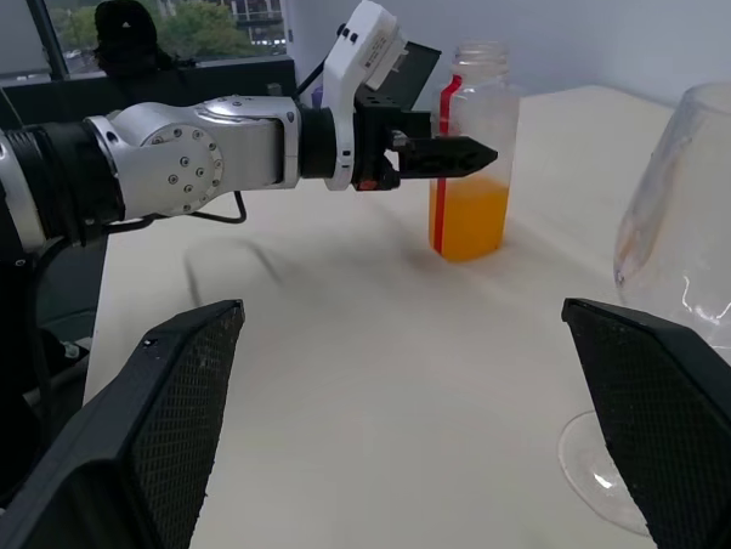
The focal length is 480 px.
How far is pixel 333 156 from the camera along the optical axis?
335 millimetres

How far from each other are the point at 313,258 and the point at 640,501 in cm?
34.1

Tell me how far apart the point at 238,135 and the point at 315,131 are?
0.172ft

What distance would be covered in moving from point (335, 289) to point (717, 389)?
30.7 cm

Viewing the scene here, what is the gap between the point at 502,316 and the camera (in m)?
0.333

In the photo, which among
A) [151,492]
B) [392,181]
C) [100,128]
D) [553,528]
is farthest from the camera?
[392,181]

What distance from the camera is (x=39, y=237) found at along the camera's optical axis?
26.1 cm

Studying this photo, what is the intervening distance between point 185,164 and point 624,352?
27.6 centimetres

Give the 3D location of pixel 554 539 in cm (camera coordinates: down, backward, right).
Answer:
(11.5, -20.7, 8.2)

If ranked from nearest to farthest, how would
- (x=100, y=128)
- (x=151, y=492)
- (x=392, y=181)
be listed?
1. (x=151, y=492)
2. (x=100, y=128)
3. (x=392, y=181)

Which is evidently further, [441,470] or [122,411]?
[441,470]

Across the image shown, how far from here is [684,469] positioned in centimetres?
6.8

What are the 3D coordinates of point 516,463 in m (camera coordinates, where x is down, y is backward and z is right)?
(0.095, -0.239, 0.076)

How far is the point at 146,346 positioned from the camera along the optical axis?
0.074m

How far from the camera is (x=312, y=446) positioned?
0.251m

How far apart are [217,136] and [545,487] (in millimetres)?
272

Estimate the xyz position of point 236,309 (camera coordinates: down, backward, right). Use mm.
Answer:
(7, -99, -27)

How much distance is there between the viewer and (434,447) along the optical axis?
0.248 metres

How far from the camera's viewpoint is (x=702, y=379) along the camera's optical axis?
0.067 m

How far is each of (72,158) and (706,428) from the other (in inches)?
11.86

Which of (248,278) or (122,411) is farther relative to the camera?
(248,278)

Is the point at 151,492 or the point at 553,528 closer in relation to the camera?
the point at 151,492

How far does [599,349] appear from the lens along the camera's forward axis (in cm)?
9.2
